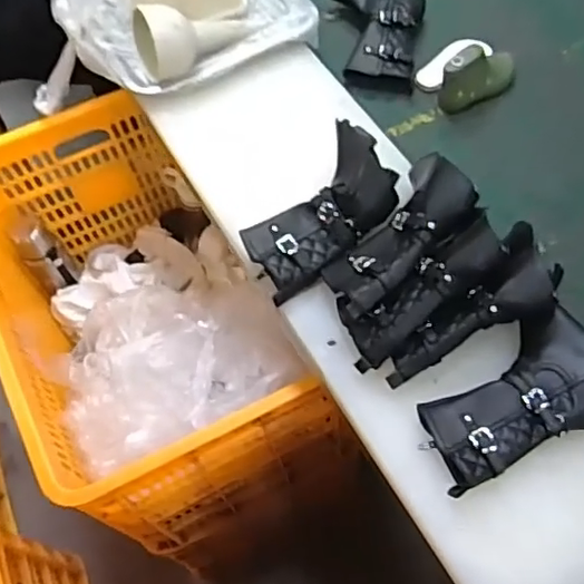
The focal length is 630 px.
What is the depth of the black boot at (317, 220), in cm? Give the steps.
Endpoints: (392, 170), (274, 304)
Actual span ~ 20.1 cm
Apparent span = sqrt((392 - 274)**2 + (304 - 170)**2) = 179 px
Distance = focal length * actual span / apparent span = 630 * 20.1 / 179 = 70.7 cm
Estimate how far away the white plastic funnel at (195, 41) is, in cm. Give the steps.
Endpoints: (132, 15), (249, 32)
Actual span ~ 15.3 cm
Apparent span = sqrt((249 - 132)**2 + (32 - 15)**2) = 118 px
Distance = focal length * actual span / apparent span = 630 * 15.3 / 118 = 81.7 cm
